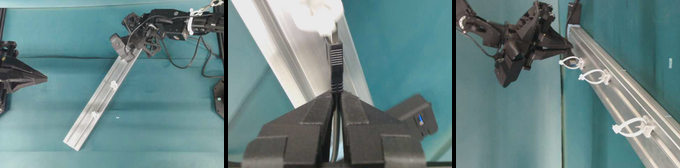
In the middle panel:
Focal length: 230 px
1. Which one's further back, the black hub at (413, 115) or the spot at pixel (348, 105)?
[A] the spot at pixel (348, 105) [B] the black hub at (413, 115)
B
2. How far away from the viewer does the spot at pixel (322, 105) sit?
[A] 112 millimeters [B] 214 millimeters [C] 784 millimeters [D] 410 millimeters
A
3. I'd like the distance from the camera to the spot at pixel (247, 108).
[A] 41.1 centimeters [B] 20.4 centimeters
B
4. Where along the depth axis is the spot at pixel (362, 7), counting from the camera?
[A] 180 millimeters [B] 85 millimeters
A
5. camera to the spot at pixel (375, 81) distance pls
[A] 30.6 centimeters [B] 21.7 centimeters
B
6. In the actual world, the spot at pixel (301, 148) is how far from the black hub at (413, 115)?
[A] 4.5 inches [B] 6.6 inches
B
